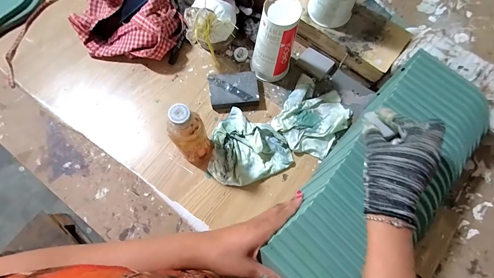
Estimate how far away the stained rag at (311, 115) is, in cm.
51.2
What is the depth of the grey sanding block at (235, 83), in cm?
52.3
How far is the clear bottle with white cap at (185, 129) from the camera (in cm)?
42.0
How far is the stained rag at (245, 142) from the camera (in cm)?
48.2
